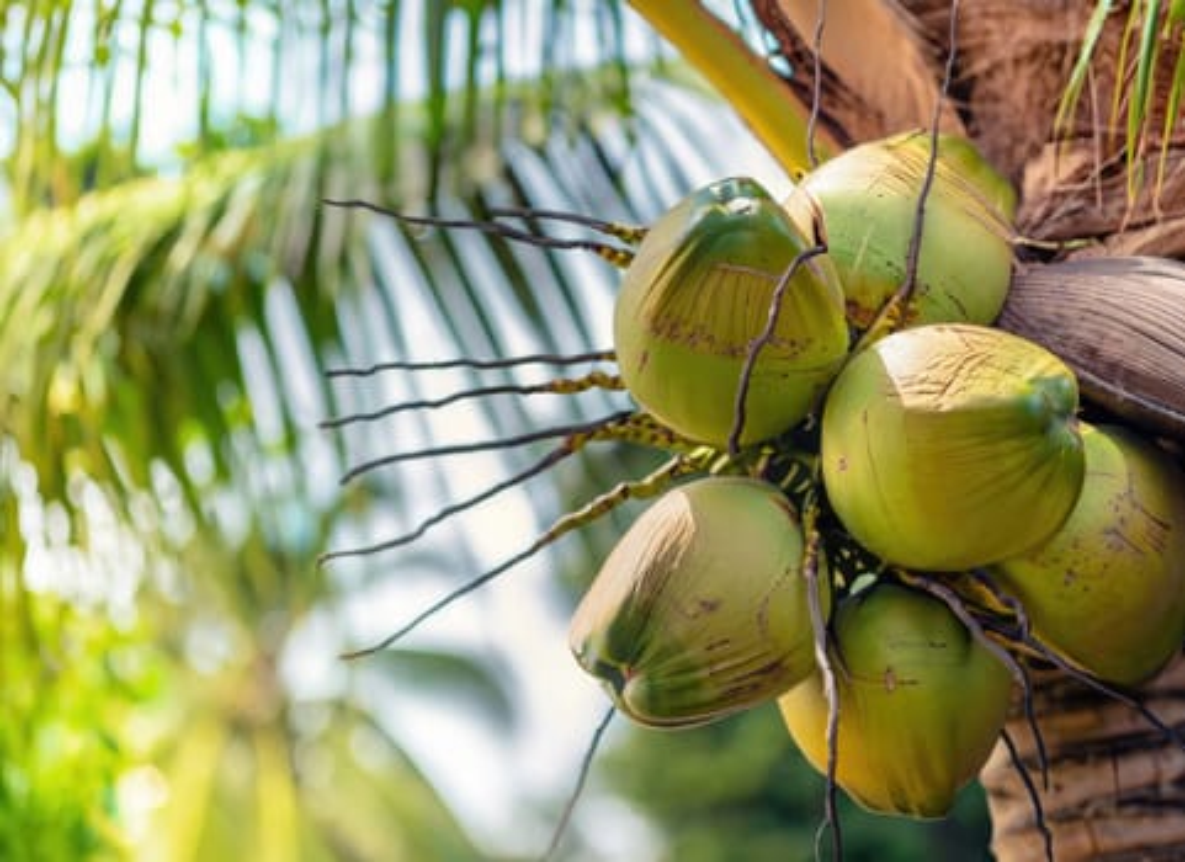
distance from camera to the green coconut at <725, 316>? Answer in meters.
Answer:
Somewhere near 2.401 meters.
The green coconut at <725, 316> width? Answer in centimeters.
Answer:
Around 18.0 centimeters across.
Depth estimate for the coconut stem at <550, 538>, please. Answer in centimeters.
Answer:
The coconut stem at <550, 538> sits about 257.6 centimeters away.
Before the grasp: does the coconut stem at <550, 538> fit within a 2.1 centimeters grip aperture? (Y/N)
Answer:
Y
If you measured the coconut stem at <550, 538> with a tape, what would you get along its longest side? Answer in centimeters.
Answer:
Estimated 35.7 centimeters.
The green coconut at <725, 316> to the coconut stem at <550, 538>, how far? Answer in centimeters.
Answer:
Roughly 28.6 centimeters.
